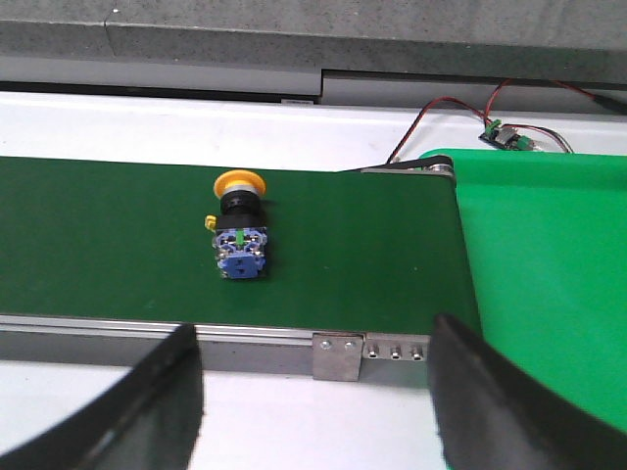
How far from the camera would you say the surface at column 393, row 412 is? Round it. 35 cm
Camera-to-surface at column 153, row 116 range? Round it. 55 cm
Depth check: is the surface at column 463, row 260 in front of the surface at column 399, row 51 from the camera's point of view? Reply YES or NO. YES
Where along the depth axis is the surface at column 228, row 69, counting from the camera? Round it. 55 cm
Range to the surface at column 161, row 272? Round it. 34 cm
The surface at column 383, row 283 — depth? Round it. 33 cm
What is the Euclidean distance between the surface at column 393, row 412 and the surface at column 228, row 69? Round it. 40 cm
